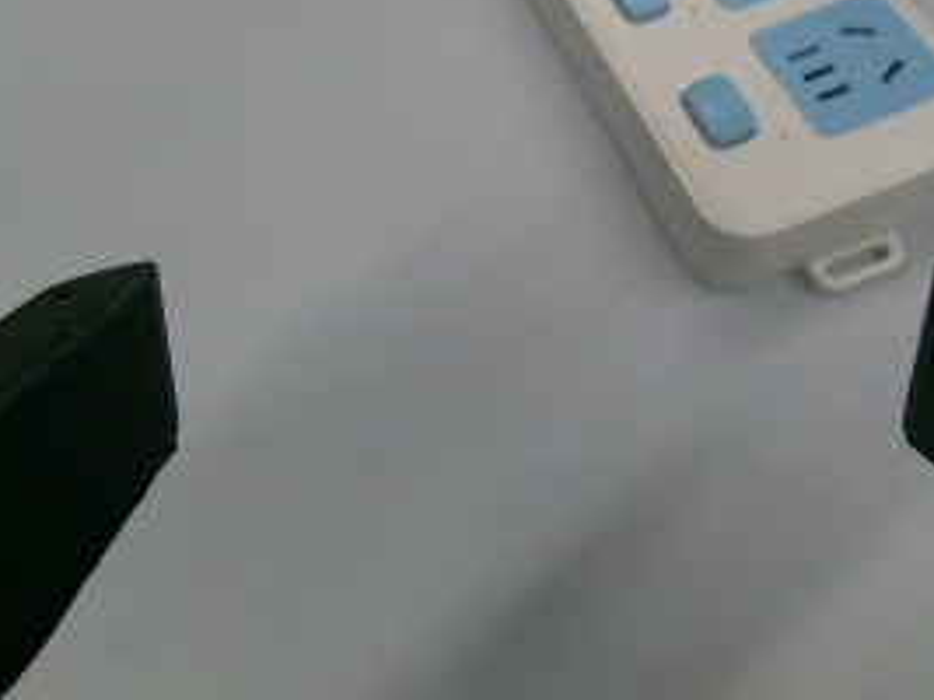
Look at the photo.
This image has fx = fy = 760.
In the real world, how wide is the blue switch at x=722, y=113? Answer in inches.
0.5 in
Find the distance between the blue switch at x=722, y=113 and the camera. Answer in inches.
6.7 in
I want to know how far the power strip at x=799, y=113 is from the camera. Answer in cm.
17.1 cm
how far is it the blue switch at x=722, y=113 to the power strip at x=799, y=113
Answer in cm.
1.7 cm
